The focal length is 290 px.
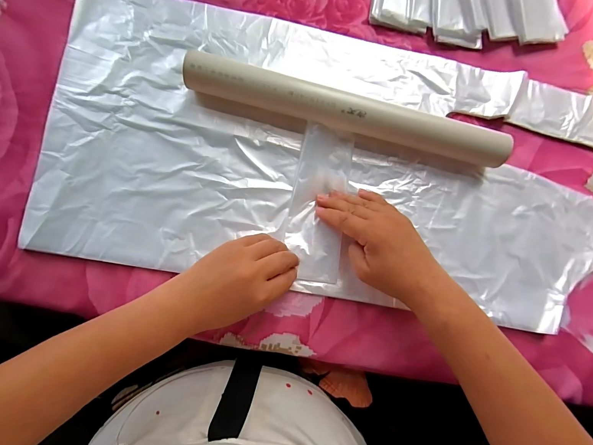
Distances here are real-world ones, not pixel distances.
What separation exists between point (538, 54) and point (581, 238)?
23.5 centimetres

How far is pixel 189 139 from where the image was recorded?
0.324m

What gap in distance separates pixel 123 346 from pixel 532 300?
423mm

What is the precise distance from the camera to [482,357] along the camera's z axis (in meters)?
0.248

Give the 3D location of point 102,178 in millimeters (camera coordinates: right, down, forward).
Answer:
(-208, -47, 313)

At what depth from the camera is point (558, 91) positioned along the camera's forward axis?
0.363m

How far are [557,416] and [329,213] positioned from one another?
0.252m

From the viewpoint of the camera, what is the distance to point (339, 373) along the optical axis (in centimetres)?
38.4

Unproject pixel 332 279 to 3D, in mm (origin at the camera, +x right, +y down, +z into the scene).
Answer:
(40, 63, 321)

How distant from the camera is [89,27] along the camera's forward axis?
0.321 meters

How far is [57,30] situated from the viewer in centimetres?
32.2

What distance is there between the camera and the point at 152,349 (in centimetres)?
24.7

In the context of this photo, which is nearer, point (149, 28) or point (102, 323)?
point (102, 323)

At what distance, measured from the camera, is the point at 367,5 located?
0.360 meters

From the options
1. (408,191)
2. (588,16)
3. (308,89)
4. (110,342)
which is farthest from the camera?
(588,16)

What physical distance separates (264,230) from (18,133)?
0.927ft

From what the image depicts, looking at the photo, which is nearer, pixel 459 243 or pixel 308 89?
pixel 308 89

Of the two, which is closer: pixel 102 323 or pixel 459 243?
pixel 102 323

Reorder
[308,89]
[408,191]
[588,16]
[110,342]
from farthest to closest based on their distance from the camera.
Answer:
[588,16]
[408,191]
[308,89]
[110,342]

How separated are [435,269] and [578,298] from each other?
8.71 inches

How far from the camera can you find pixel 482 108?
353mm

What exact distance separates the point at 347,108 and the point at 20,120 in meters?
0.350

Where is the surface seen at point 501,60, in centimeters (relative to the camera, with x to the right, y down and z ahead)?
(25.6, -20.3, 36.5)
